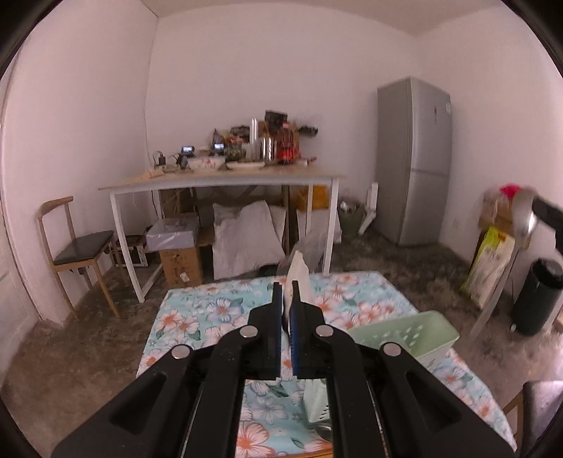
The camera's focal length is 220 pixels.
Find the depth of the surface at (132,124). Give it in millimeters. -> Approximately 1542 millimeters.
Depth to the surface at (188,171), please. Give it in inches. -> Approximately 39.0 inches.
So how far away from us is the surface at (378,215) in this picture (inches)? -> Approximately 83.0 inches.
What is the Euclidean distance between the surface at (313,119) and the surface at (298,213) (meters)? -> Approximately 0.975 meters.
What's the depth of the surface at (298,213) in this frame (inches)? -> Approximately 70.3 inches.
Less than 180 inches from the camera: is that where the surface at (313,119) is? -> Yes.
